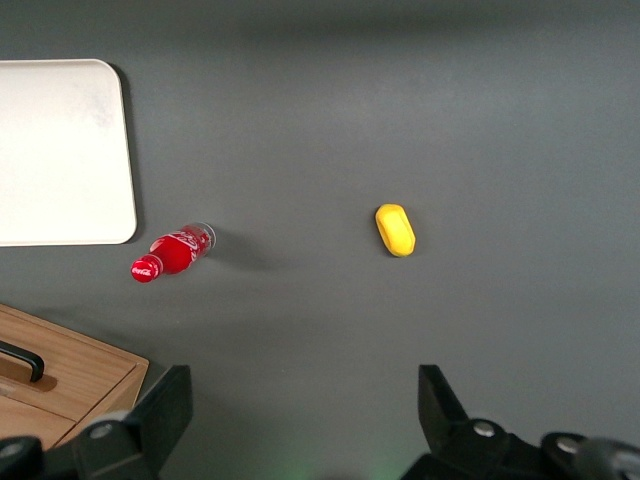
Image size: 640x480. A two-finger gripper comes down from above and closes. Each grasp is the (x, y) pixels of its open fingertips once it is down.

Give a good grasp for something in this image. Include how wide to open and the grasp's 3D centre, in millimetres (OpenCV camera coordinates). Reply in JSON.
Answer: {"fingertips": [[142, 245], [166, 281]], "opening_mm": 50, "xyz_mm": [-198, 27, 447]}

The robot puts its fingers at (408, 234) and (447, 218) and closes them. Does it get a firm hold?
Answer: No

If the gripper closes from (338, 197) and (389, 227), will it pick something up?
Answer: No

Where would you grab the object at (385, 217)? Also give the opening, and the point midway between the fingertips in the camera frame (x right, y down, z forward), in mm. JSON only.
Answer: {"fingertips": [[374, 236], [413, 220]], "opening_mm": 63, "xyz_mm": [103, -17, 576]}

